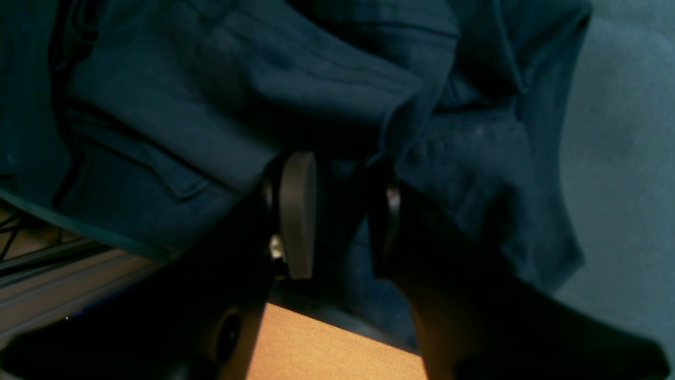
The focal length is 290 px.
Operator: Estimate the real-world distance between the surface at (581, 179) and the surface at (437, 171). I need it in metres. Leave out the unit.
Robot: 0.064
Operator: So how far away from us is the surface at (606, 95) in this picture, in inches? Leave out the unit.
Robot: 4.5
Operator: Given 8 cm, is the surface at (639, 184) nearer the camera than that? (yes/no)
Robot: No
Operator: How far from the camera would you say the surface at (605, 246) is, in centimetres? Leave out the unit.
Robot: 12.0
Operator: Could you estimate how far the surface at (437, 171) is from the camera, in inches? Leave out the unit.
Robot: 4.2
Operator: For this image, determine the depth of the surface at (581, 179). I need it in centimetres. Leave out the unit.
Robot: 11.8
